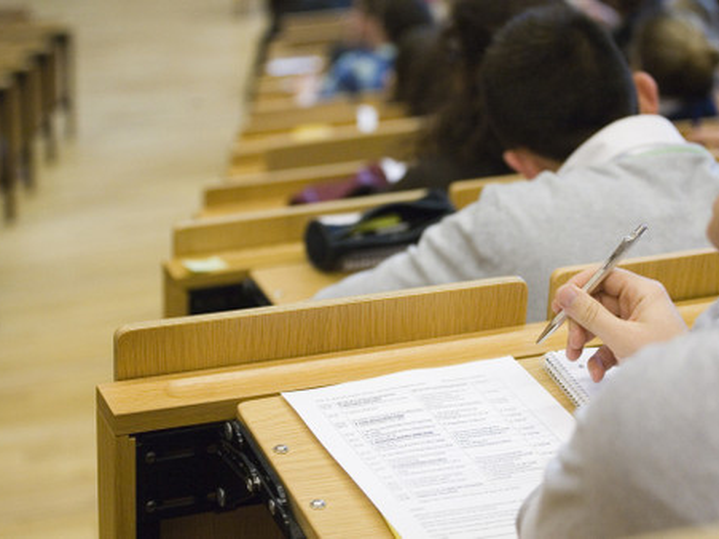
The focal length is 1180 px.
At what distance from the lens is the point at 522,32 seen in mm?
1907

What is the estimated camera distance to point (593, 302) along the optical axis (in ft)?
4.22

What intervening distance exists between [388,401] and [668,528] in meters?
0.51

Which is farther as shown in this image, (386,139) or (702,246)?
(386,139)

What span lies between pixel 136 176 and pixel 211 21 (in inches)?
186

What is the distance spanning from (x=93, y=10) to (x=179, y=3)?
767 mm

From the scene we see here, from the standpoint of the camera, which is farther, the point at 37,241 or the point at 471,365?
the point at 37,241

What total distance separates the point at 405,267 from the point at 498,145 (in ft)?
2.57

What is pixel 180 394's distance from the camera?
53.2 inches

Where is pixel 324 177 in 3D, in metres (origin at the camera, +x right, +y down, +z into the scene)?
(-0.09, -0.24, 3.07)

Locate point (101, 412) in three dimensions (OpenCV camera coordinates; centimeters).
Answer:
(-30, 17, 138)

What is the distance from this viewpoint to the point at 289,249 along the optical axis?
2402 millimetres

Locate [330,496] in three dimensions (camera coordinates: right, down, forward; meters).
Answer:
(-0.03, 0.22, 1.14)

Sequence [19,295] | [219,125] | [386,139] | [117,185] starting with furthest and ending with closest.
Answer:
[219,125]
[117,185]
[19,295]
[386,139]

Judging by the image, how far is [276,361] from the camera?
1456 millimetres

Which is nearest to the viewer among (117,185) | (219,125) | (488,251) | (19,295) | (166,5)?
(488,251)

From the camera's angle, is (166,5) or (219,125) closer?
(219,125)

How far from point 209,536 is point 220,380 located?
33cm

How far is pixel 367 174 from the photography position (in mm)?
2902

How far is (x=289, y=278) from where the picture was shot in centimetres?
219

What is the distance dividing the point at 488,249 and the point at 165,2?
9714 mm

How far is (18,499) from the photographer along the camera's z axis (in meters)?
2.79

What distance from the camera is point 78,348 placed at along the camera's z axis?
12.2ft
